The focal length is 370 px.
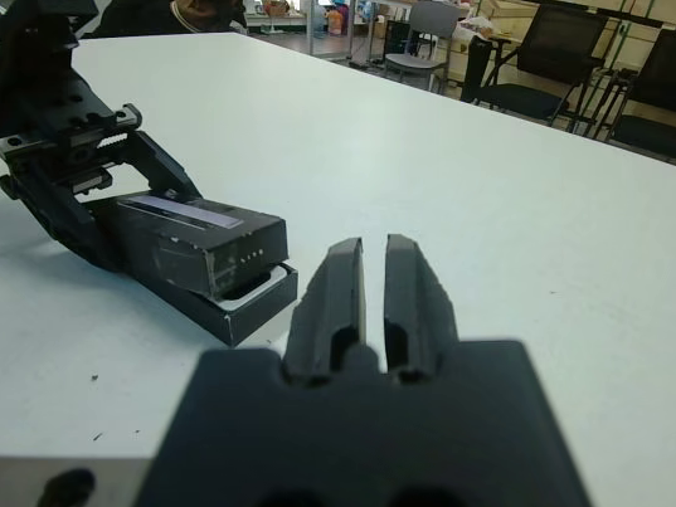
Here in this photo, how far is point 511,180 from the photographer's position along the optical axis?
0.40 metres

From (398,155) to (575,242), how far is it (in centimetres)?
20.6

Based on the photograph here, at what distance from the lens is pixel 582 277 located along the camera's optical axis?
0.26 meters

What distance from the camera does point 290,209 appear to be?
0.30 metres

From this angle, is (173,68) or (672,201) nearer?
(672,201)

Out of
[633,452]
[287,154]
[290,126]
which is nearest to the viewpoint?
[633,452]

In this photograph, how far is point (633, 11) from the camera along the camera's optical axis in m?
2.02

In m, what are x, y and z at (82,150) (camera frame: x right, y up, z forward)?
(-0.149, 0.060, 0.233)

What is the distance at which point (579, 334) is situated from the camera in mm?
214

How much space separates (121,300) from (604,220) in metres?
0.40

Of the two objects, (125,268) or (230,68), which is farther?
(230,68)

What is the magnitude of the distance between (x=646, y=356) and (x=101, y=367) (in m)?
0.29

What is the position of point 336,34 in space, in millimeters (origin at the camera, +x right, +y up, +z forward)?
(-10, 2766, 4783)

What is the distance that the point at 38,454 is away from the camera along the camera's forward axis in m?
0.14

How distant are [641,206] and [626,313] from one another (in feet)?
0.73

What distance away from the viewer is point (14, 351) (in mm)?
180

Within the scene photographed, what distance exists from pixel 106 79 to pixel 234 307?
519 mm

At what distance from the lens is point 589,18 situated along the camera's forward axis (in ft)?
6.56

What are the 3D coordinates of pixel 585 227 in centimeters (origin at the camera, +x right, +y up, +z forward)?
(23.0, 2.5, 32.8)

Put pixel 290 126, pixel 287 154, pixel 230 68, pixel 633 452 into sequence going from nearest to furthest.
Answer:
pixel 633 452
pixel 287 154
pixel 290 126
pixel 230 68

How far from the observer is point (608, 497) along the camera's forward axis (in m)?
0.14

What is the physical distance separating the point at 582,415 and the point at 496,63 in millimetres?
2638

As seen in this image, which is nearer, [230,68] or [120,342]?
[120,342]
